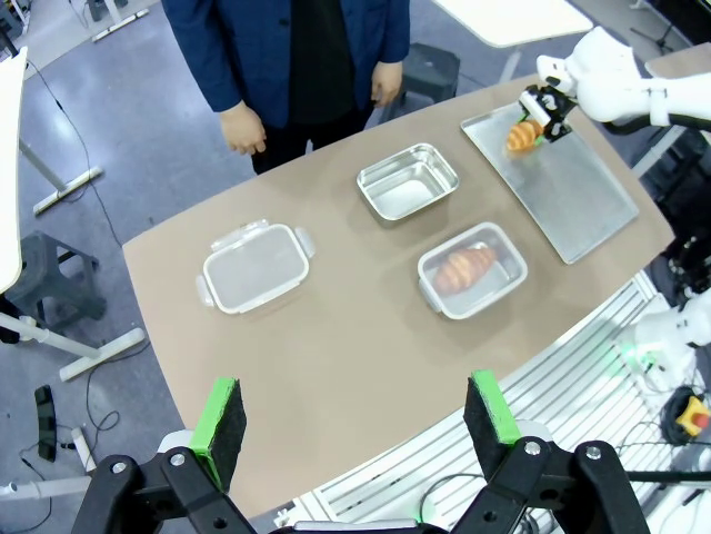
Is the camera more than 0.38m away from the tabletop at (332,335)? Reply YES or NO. YES.
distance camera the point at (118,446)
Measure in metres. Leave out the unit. 1.41
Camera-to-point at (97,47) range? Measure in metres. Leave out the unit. 2.27
